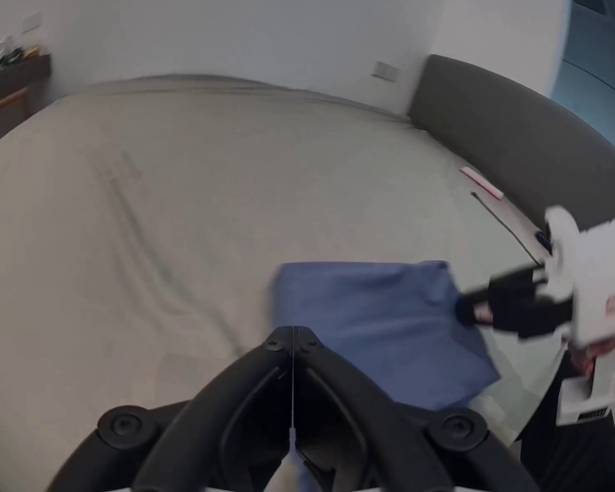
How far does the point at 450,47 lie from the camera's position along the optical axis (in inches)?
36.63

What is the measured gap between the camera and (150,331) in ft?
0.572

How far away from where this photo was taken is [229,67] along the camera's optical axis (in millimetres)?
935

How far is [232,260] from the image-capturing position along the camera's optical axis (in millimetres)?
257

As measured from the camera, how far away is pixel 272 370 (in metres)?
0.077

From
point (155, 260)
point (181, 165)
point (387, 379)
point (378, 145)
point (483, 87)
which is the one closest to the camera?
point (387, 379)

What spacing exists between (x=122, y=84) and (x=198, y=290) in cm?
118.9

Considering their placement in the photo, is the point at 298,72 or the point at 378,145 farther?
the point at 298,72

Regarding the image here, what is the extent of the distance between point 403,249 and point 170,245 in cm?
32.4

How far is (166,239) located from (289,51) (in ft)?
4.031

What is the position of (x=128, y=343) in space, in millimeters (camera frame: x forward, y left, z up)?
(158, 154, -90)

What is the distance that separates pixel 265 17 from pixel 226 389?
1.374 meters

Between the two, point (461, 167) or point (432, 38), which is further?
point (432, 38)

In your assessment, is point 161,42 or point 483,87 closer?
point 161,42

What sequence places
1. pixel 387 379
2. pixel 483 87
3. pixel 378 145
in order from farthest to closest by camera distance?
pixel 483 87
pixel 378 145
pixel 387 379

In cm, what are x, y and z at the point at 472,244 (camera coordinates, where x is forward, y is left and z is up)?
(42.6, -34.8, -0.5)

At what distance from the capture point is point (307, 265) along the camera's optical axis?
0.255 meters

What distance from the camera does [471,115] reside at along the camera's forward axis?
0.921 m

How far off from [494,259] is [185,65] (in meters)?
1.450

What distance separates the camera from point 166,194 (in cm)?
29.9

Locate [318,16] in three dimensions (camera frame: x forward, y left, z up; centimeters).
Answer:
(83.1, -7.7, 117.5)

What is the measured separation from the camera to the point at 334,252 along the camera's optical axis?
30.8 cm

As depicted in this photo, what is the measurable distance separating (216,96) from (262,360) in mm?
932
